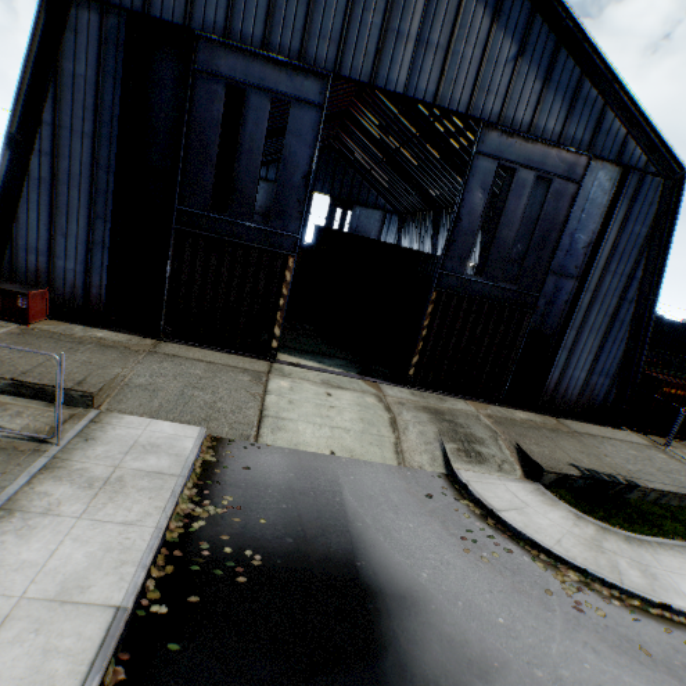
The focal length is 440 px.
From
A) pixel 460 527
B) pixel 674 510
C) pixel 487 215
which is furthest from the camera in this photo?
pixel 487 215

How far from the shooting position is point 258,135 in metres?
16.4

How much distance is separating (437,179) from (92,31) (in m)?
30.9

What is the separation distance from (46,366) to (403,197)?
49609 mm

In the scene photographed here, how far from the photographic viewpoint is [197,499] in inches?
371

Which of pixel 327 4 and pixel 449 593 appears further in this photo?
pixel 327 4

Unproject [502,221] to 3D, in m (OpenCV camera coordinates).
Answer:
(6.28, -4.69, 18.04)

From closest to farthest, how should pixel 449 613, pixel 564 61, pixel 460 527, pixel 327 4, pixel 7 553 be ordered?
pixel 7 553 < pixel 449 613 < pixel 460 527 < pixel 327 4 < pixel 564 61

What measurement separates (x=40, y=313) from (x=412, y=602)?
52.2 feet

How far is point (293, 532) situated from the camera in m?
9.07

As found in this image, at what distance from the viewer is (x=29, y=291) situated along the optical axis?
602 inches

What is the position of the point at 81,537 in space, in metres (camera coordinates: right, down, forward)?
(-4.53, 3.39, 7.36)

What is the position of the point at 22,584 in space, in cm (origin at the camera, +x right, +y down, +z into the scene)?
(-473, 359, 622)

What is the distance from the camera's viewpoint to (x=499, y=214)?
1813cm

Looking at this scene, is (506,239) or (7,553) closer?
(7,553)

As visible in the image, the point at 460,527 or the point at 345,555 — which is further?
the point at 460,527

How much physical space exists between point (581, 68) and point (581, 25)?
1272 millimetres

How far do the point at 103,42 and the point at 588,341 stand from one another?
70.9 ft

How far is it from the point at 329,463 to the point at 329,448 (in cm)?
81

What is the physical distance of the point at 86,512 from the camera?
7.98m

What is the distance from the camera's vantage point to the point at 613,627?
8512 millimetres

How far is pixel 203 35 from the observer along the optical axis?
1549 centimetres

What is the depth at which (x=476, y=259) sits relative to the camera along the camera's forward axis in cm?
3830
